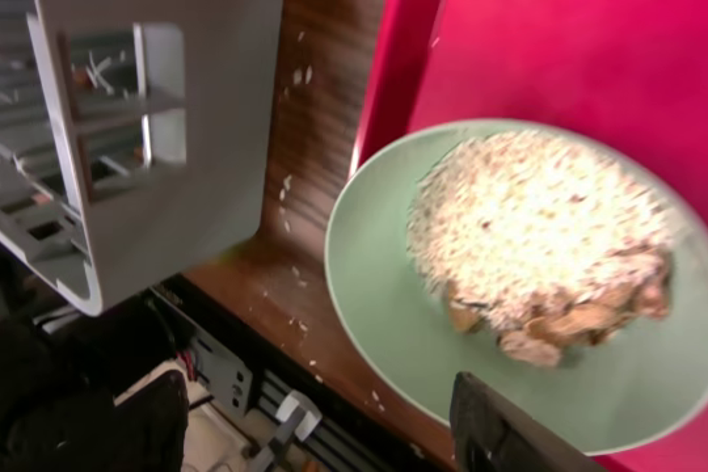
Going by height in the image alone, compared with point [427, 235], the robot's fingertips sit lower.
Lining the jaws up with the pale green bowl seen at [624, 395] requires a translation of 4.5 inches right and 1.9 inches down.
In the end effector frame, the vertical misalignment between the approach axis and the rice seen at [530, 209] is 0.6 inches up.
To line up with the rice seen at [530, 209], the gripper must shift right.
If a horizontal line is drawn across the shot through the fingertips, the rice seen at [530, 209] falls above it.
